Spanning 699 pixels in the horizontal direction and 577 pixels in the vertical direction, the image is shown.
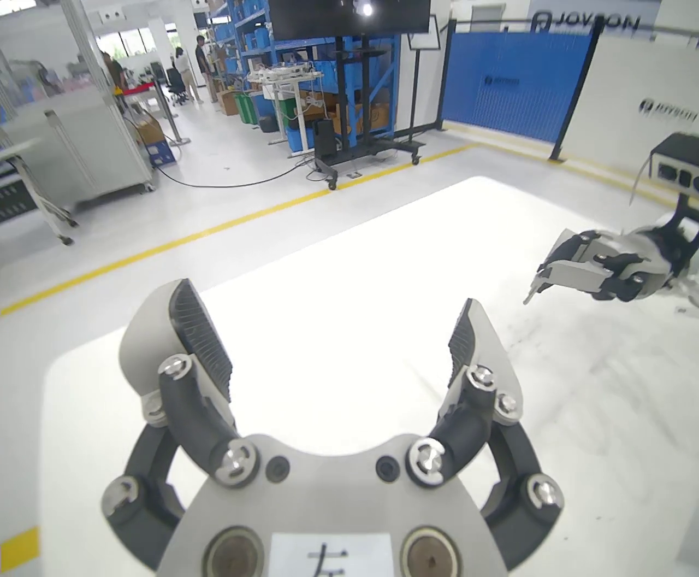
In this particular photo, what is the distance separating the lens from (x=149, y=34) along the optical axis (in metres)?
4.81

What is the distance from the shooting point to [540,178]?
2191mm

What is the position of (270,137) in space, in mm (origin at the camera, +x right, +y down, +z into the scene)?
(-1082, -2307, 3927)

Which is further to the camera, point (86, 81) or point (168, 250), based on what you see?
point (86, 81)

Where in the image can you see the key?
[528, 297]

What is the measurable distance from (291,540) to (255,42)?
6.48 meters

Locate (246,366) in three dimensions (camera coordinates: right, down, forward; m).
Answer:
(-0.124, 0.102, 0.338)

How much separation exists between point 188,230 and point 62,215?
4.446 feet

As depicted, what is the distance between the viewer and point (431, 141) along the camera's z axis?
3062mm

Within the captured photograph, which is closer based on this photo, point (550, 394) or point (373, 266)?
point (550, 394)

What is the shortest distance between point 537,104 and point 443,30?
1.29 m

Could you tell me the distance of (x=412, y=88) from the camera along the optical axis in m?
2.84

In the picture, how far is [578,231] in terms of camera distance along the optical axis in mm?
511

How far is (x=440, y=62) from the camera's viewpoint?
110.47 inches

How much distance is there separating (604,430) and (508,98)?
3.36 metres

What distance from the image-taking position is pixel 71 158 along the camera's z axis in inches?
88.96

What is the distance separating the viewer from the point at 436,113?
322.6 centimetres

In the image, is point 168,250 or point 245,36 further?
point 245,36
